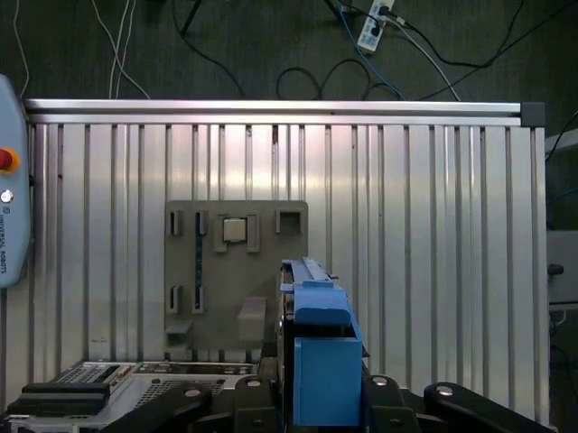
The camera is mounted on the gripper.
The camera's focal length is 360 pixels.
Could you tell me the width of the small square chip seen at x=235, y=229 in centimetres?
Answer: 3.2
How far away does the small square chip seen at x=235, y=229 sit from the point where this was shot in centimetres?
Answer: 51.7
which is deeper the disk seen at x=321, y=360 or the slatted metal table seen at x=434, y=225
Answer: slatted metal table
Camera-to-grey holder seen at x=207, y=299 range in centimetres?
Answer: 52.2
